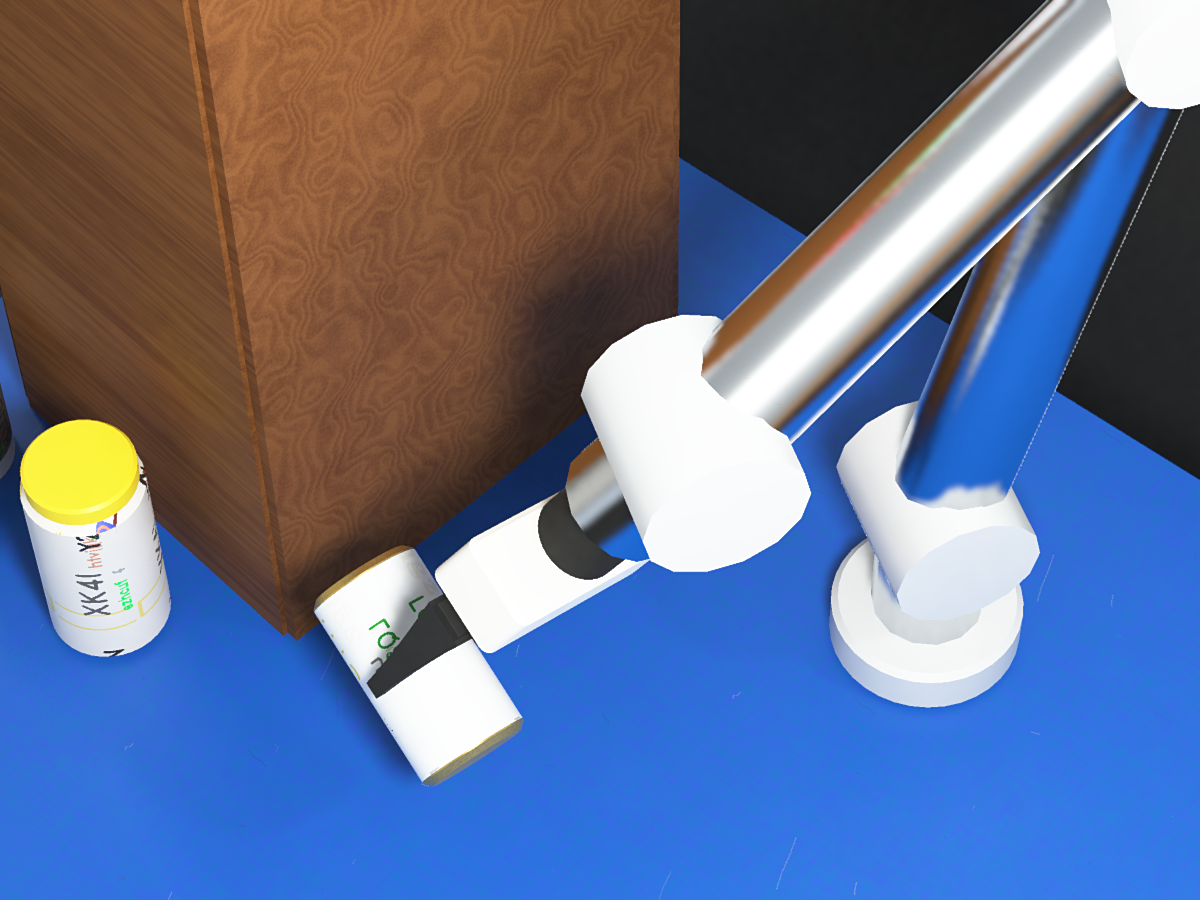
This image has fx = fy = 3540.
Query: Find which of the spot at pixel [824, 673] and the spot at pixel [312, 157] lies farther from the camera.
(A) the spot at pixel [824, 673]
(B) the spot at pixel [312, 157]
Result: (A) the spot at pixel [824, 673]
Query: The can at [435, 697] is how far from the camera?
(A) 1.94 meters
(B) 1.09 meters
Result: (A) 1.94 meters
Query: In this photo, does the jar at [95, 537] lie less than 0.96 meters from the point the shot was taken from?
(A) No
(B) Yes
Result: (A) No
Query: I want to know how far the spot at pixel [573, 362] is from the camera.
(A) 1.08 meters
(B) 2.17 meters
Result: (B) 2.17 meters
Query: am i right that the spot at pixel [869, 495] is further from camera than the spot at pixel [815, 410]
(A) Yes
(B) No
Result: (A) Yes
